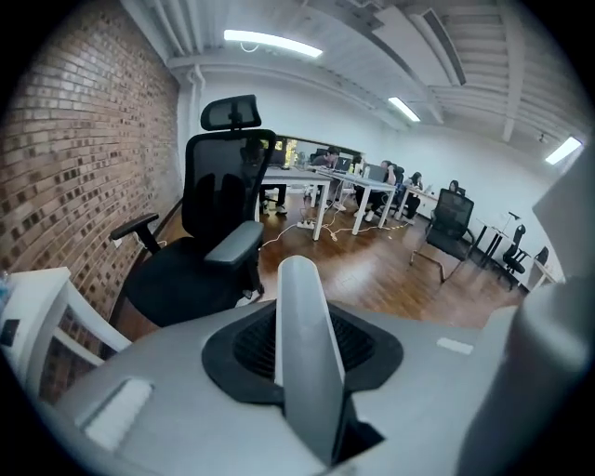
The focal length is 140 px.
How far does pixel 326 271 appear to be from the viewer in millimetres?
1245

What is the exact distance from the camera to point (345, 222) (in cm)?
222.7

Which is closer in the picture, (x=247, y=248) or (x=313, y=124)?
(x=247, y=248)

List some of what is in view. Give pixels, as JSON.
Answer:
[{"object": "brick wall", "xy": [84, 158]}]

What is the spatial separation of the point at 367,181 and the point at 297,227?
1080 mm

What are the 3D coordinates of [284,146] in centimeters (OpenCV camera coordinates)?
(-34.5, -204.0, 293.3)

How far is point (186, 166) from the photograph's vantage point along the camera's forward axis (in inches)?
22.86

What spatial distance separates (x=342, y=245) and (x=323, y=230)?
39.3cm

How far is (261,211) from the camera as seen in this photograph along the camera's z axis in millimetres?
2243

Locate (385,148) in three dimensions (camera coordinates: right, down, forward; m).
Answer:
(2.770, -2.760, 3.662)

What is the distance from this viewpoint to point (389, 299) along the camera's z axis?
990 millimetres

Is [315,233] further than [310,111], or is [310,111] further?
[310,111]

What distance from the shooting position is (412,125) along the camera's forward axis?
2.72m

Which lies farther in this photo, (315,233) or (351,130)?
(351,130)

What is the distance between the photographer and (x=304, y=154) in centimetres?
324.6

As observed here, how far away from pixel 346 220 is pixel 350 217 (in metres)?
0.23

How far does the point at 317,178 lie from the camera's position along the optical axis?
124.0cm

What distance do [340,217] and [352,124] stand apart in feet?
9.37
